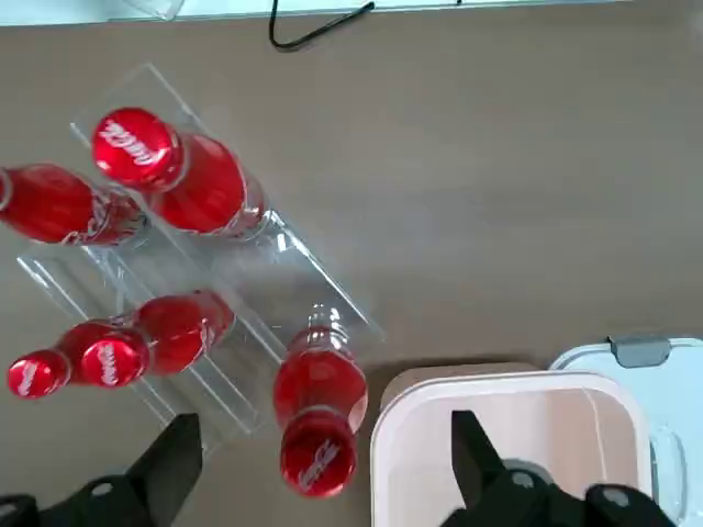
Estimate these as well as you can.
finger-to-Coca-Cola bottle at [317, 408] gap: 0.7 inches
